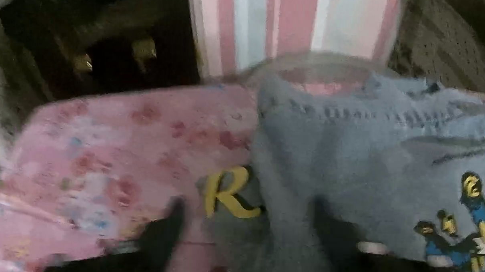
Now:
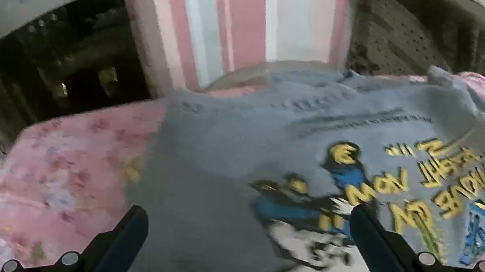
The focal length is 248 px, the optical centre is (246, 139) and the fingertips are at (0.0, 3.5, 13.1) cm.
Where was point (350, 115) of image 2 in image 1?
[459, 138]
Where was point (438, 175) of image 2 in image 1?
out of view
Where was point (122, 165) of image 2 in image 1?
[190, 177]
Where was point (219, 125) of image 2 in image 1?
[340, 137]
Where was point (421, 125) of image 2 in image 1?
out of view
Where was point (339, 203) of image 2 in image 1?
[479, 243]
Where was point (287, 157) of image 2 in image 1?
[433, 191]
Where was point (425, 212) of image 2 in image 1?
out of view
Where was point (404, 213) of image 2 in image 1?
out of view
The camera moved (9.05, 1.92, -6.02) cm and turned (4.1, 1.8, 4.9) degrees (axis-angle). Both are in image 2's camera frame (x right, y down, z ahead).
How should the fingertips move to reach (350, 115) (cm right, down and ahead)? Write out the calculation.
Match in image 1: (459, 138)
Lens distortion: too large to triangulate
Depth by eye ≈ 22.4 cm
Right of the camera ≈ 10.1 cm
Down from the camera ≈ -2.3 cm
From the fingertips = (right, down, depth) − fingertips = (10.1, -2.3, 22.4) − (0.0, 3.5, 13.1) = (10.1, -5.8, 9.3) cm
Would closing now pinch that exact spot? no
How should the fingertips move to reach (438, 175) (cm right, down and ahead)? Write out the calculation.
Match in image 1: out of view, so can't triangulate
Depth by eye ≈ 16.4 cm
Right of the camera ≈ 16.5 cm
Down from the camera ≈ 3.1 cm
From the fingertips = (right, down, depth) − fingertips = (16.5, 3.1, 16.4) − (0.0, 3.5, 13.1) = (16.5, -0.4, 3.3) cm
Would closing now pinch that exact spot? no
